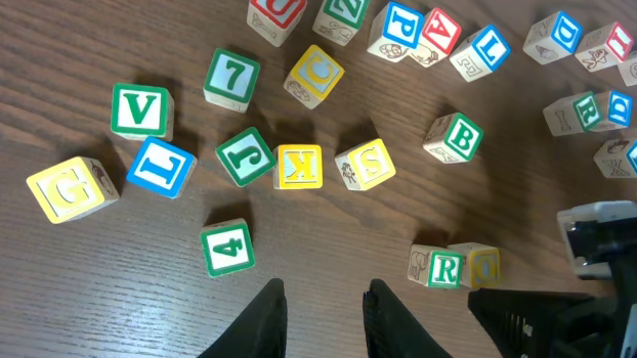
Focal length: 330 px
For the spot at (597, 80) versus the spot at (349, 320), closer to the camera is the spot at (349, 320).
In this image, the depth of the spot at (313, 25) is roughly 256 mm.
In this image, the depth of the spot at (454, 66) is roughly 299 mm.
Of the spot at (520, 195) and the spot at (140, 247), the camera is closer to the spot at (140, 247).
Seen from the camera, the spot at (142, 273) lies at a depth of 228 mm.
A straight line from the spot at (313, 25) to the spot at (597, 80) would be 315 mm long.
